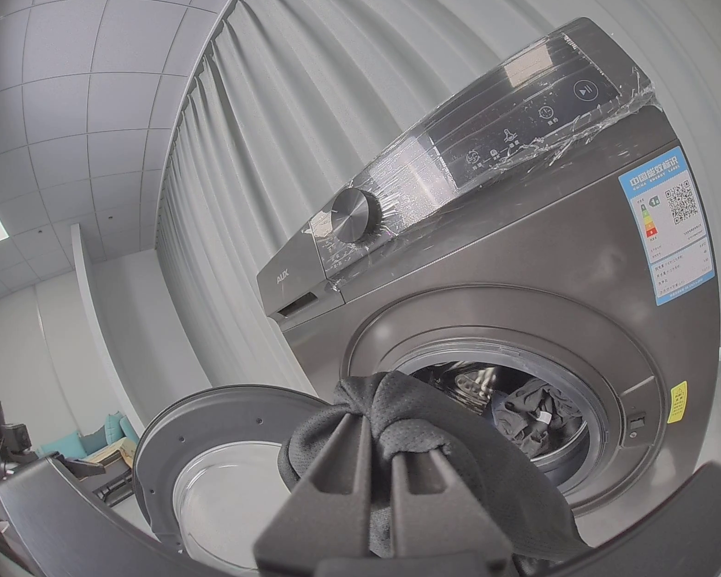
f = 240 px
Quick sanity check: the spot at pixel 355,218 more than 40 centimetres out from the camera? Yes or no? No.
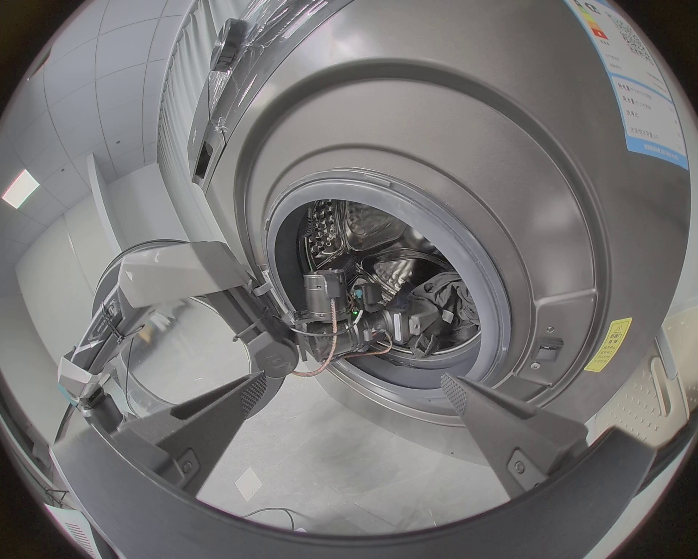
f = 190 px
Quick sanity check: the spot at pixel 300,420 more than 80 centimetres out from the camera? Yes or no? No.
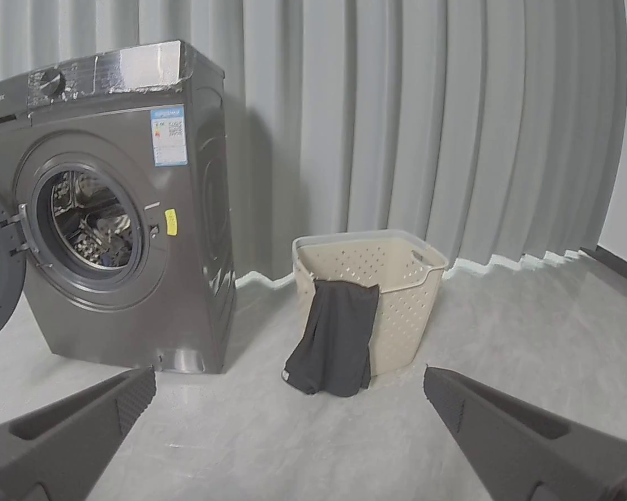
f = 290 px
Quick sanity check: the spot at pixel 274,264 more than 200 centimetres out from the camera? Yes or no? No.
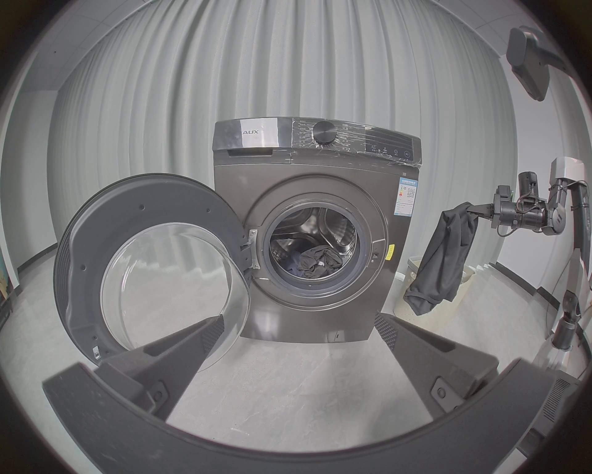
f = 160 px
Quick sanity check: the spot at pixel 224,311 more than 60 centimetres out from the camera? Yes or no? No.
